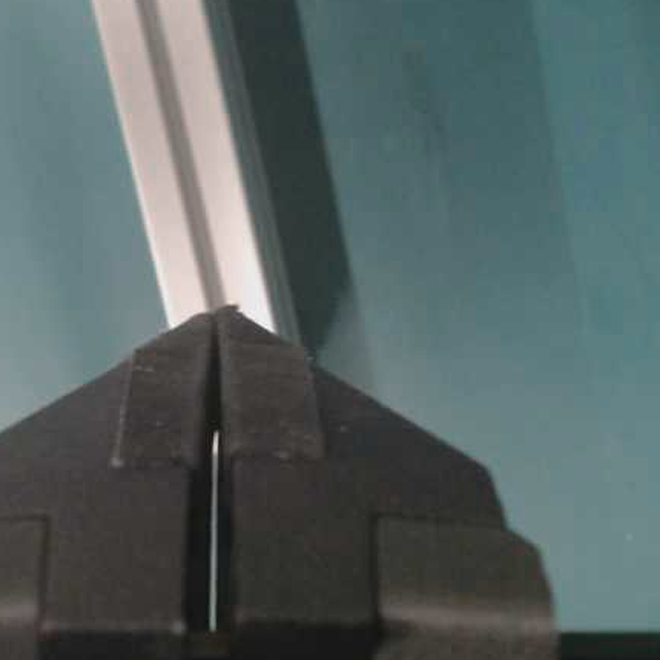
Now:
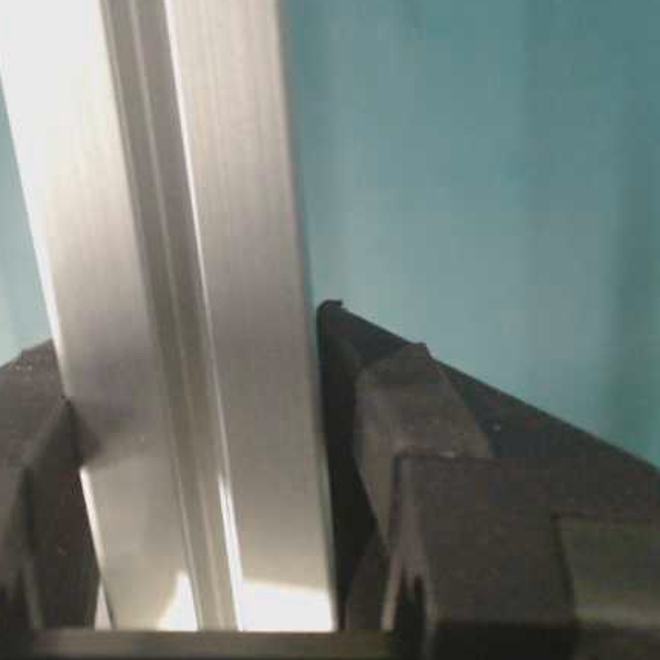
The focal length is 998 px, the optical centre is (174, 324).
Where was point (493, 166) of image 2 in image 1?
[592, 310]
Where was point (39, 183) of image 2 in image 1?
moved
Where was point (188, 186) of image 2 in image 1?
moved
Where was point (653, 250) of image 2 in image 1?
out of view
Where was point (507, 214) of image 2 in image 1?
[621, 378]
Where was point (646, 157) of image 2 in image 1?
out of view
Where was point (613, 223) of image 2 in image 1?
out of view
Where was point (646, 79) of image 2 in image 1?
out of view
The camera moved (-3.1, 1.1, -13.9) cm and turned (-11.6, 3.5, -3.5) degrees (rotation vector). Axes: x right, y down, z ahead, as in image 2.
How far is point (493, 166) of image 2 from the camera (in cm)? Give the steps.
In image 1: (592, 310)
Lens distortion: small
With the camera's turn undone = (592, 310) rotated by (11.6, -3.5, 3.5) degrees = (536, 131)
Parallax in x = 536 - 493 = 43 px
Pixels from centre = 536 - 174 = 362 px
Depth = (focal length * move right - pixels from centre * move ahead) / parallax = (998 * (-3.1) - 362 * (-13.9)) / 43 = (-3093.8 - (-5031.8)) / 43 = 1938 / 43 = 45.1 cm
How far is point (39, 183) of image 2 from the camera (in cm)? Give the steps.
In image 1: it moved, so can't triangulate
Depth by eye ~ 10.8 cm
